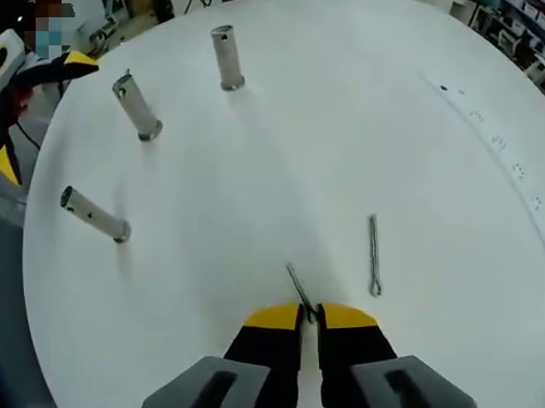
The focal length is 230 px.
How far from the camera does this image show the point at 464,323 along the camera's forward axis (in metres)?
0.100

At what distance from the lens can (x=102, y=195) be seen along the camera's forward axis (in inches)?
6.53

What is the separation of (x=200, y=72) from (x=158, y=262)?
20.9 centimetres

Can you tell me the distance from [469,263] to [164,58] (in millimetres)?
423

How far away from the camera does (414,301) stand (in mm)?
114

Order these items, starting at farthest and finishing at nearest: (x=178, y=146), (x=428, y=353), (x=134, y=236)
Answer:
1. (x=178, y=146)
2. (x=134, y=236)
3. (x=428, y=353)

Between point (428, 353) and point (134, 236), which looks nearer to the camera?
point (428, 353)

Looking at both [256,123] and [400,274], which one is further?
[256,123]

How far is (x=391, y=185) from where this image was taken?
14.9 cm

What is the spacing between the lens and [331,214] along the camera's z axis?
0.143m

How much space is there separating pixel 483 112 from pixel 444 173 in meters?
0.160

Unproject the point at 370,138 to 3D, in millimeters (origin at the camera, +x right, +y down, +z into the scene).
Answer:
(78, -53, 167)

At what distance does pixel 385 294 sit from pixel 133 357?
0.176 m

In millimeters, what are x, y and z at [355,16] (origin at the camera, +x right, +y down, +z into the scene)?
(139, -347, 295)

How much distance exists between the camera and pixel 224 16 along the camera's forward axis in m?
0.317

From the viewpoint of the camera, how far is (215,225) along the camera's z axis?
5.77 inches

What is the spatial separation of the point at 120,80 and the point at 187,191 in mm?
112

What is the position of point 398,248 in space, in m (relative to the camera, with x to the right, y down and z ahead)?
(0.080, 0.029, 0.129)

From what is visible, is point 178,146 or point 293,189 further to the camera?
point 178,146

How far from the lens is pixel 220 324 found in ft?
0.395

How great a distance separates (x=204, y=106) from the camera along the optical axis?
0.197 metres

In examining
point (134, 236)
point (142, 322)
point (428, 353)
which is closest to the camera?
point (428, 353)

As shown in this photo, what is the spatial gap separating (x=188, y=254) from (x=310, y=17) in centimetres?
39.3
